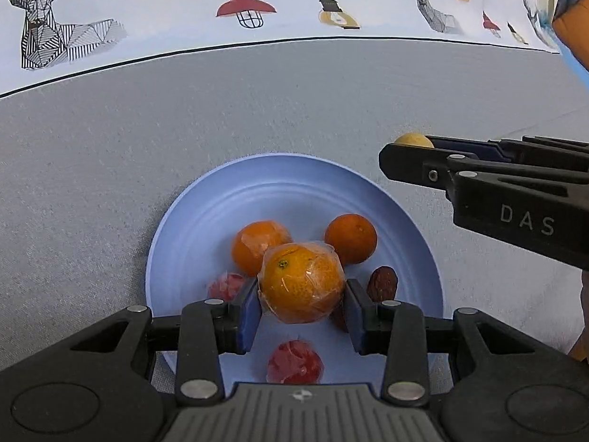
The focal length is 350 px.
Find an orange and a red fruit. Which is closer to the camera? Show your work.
Orange: at (300, 279), depth ≈ 14.1 cm
Red fruit: at (295, 362), depth ≈ 18.5 cm
Compare the depths: 14.1 < 18.5
Closer: orange
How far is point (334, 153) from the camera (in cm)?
31.6
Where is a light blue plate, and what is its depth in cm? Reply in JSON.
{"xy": [300, 191], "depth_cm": 27.1}
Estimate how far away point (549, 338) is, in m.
0.271
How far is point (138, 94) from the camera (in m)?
0.289
